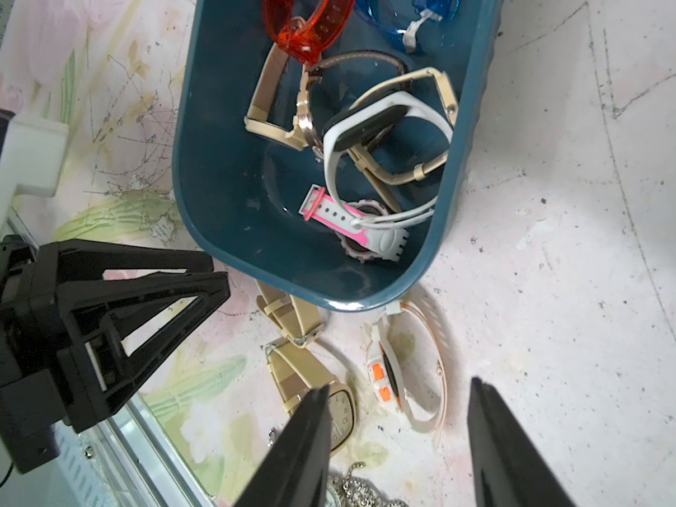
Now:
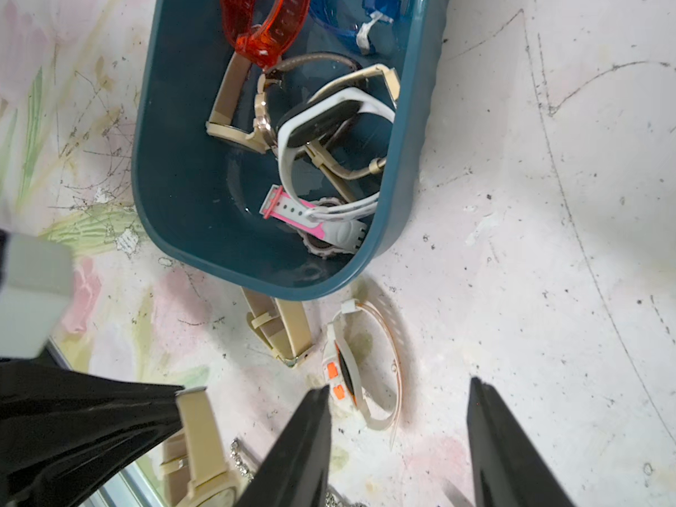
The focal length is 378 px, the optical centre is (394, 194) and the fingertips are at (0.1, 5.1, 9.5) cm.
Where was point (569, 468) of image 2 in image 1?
[621, 481]
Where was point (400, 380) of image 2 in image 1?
[445, 383]
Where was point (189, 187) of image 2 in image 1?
[228, 182]
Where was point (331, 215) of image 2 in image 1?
[377, 224]
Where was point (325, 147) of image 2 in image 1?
[367, 148]
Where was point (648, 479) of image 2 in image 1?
out of view
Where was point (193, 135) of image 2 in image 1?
[230, 130]
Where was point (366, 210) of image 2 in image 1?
[414, 221]
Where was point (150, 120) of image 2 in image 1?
[191, 111]
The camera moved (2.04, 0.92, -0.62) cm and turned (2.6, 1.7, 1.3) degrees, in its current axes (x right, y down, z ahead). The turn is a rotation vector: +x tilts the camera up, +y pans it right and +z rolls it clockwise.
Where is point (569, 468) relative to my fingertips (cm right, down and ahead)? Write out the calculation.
Match in image 1: (621, 481)
Lens distortion: small
Corrected for the turn = (621, 481) rotated by (-2.6, -1.7, -1.3) degrees = (620, 498)
Shift in x = 620 - 569 = 51 px
Pixels from centre = 620 - 394 = 226 px
Depth = (focal length · move right - pixels from centre · move ahead) / shift = (378 · 2.04 - 226 · (-0.62)) / 51 = (771.12 - (-140.12)) / 51 = 911.24 / 51 = 17.9 cm
Right of the camera ≈ 8.3 cm
Down from the camera ≈ 12.2 cm
Offset = (right, down, depth) - fingertips = (8.3, 12.2, 17.9) - (0.1, 5.1, 9.5) = (8.2, 7.1, 8.4) cm
If I closed now, would that point be between the fingertips? no
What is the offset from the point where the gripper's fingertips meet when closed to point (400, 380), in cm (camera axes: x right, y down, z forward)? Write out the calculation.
Match in image 1: (445, 383)
Lens distortion: small
Corrected for the turn = (445, 383) rotated by (-2.6, -1.7, -1.3) degrees = (439, 403)
Shift in x = 439 - 400 = 39 px
Pixels from centre = 439 - 394 = 45 px
Depth = (focal length · move right - pixels from centre · move ahead) / shift = (378 · 2.04 - 45 · (-0.62)) / 39 = (771.12 - (-27.9)) / 39 = 799.02 / 39 = 20.5 cm
Right of the camera ≈ 0.3 cm
Down from the camera ≈ 9.4 cm
Offset = (right, down, depth) - fingertips = (0.3, 9.4, 20.5) - (0.1, 5.1, 9.5) = (0.2, 4.3, 11.0) cm
If I closed now, would that point be between the fingertips? no
